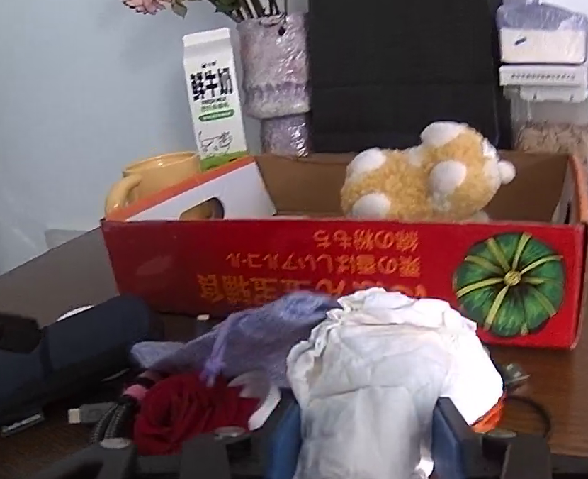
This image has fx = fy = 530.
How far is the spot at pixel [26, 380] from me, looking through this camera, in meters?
0.264 meters
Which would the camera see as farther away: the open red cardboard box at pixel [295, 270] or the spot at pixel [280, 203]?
the spot at pixel [280, 203]
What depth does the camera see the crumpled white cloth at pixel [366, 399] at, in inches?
4.9 inches
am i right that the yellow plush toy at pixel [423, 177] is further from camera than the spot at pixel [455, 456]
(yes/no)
yes
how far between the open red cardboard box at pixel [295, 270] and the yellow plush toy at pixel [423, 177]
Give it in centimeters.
9.4 centimeters
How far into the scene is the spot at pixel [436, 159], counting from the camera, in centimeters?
30.3 centimeters
